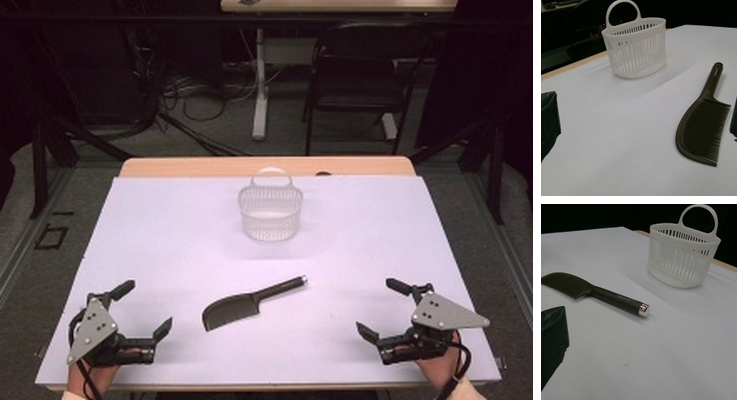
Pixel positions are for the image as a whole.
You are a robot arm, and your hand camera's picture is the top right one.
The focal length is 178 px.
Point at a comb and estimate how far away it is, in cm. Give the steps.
Position in the image: (703, 124)
Edge pixels: (689, 108), (726, 116)
Span in the image = √((726 − 689)² + (116 − 108)²) = 38 px
Physical span ≈ 4.9 cm
Distance from the camera = focal length × physical span ÷ span in the image = 178 × 4.9 ÷ 38 = 23.0 cm
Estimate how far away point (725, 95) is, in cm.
28.3
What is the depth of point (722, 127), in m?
0.221
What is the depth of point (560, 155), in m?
0.219
